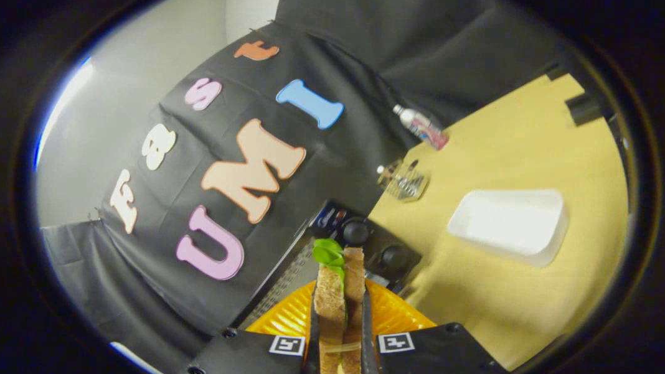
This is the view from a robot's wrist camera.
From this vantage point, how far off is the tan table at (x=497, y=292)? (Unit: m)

Roughly 0.124 m from the viewpoint.

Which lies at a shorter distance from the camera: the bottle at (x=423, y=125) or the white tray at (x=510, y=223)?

The white tray, by the look of it.

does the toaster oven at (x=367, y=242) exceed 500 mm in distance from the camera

No

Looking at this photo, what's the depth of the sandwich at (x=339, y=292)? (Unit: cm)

The camera is 9.8 cm from the sandwich at (x=339, y=292).

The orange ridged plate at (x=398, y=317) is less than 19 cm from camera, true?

Yes

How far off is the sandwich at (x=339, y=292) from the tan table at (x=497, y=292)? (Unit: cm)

I get 17.2 cm.

